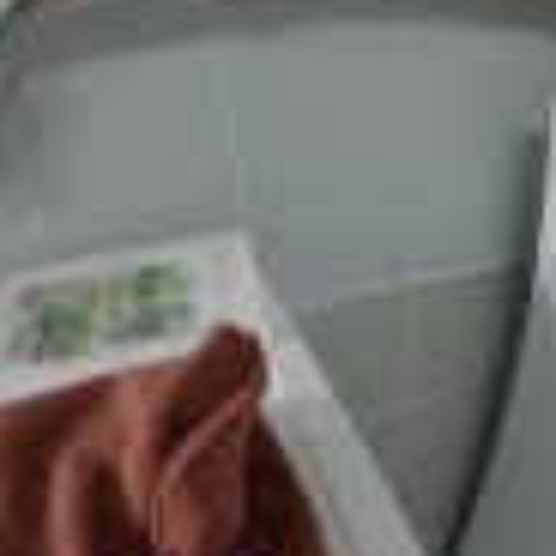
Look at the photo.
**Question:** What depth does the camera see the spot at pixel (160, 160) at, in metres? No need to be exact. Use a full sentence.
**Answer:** The spot at pixel (160, 160) lies at roughly 0.48 m from the camera.

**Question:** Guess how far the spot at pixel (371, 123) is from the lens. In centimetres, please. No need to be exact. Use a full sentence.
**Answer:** Along the camera's viewing axis, the spot at pixel (371, 123) is 53 cm out.

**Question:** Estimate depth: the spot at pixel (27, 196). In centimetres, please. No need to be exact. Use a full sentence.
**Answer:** Measured from the camera, the spot at pixel (27, 196) is 45 cm away.

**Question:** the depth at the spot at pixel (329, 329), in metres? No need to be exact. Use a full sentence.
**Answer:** The estimated depth of the spot at pixel (329, 329) from the camera is 0.62 m.

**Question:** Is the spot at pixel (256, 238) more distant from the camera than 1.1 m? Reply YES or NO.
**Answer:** NO

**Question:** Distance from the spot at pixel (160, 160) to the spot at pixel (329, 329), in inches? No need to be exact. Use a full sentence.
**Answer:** The spot at pixel (329, 329) and the spot at pixel (160, 160) are 11 in apart.

